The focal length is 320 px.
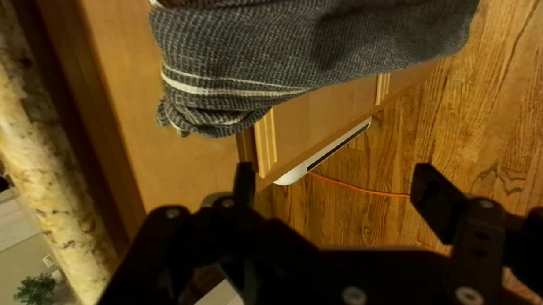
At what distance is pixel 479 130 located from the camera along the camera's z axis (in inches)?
35.33

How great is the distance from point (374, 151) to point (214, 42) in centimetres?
102.8

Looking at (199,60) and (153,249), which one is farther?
(199,60)

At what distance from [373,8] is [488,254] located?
11.34 inches

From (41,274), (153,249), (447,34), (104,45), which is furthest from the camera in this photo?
(41,274)

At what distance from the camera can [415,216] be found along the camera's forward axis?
1147 millimetres

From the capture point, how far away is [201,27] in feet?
0.728

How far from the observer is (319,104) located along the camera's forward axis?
0.432 meters

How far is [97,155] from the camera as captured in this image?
0.797 ft

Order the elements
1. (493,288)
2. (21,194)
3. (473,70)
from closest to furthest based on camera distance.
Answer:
(493,288) < (21,194) < (473,70)

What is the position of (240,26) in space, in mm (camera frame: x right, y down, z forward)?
(-22, -92, 235)

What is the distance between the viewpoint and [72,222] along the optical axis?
0.213 metres

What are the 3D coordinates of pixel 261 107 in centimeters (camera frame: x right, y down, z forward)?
(-0.8, -3.9, 27.4)

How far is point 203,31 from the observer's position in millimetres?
223

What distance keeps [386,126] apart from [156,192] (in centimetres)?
95.5

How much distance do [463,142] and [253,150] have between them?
809 millimetres

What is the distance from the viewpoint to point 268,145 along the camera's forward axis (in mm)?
385

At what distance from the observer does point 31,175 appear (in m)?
0.188

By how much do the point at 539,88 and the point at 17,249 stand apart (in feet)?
13.283

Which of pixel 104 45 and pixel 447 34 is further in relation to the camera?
pixel 447 34

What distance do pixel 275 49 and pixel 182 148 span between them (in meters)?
0.119

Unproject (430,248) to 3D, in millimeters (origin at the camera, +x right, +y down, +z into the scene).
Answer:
(565, 343, 1150)

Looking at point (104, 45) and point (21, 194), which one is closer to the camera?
point (21, 194)
